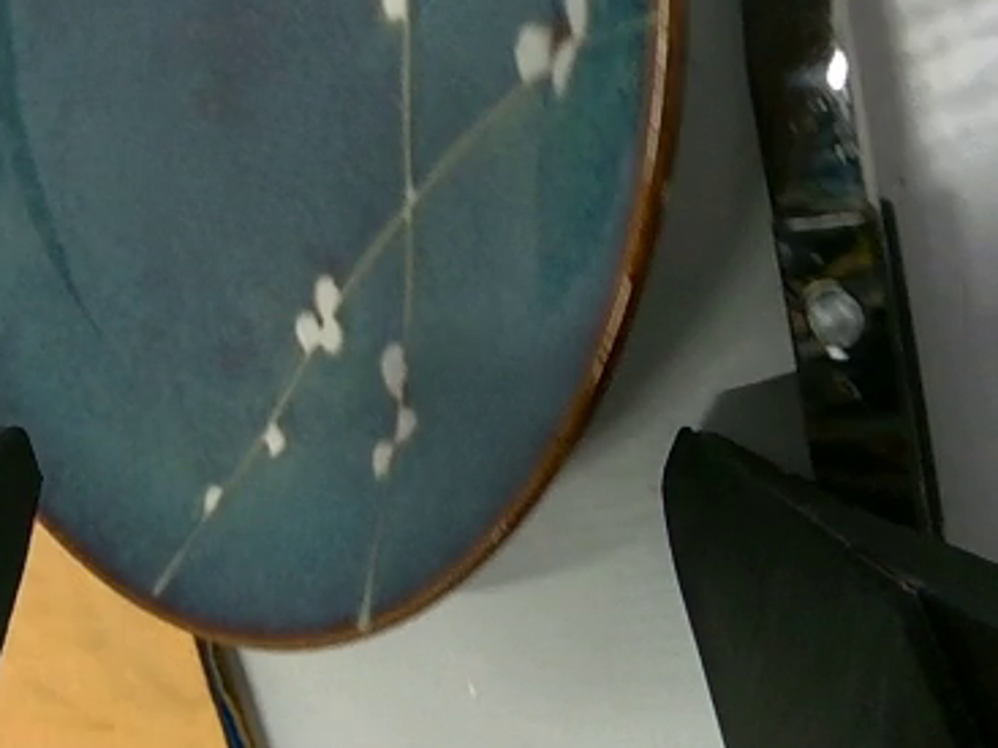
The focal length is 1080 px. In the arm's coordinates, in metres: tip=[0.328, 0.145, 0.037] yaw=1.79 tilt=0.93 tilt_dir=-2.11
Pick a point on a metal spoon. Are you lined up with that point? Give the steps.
Metal spoon: pixel (819, 115)
Where the gripper would land if lowered straight down: (411, 425)
Error right in the image ≈ 0.050 m
Error up in the image ≈ 0.048 m
Image right, in the arm's axes = (cos(yaw), sin(yaw)) = (cos(1.79), sin(1.79)) = (-0.217, 0.976)
Image up, in the arm's axes = (-sin(yaw), cos(yaw)) = (-0.976, -0.217)
Move = error right * image right + error up * image up = 0.050 * (-0.217, 0.976) + 0.048 * (-0.976, -0.217) = (-0.058, 0.038) m
Goal = tip + move = (0.328, 0.145) + (-0.058, 0.038) = (0.270, 0.183) m
Distance to move = sqrt((-0.058)^2 + 0.038^2) = 0.069 m
Lined up (within 0.02 m)? 0.069 >= 0.02, so no
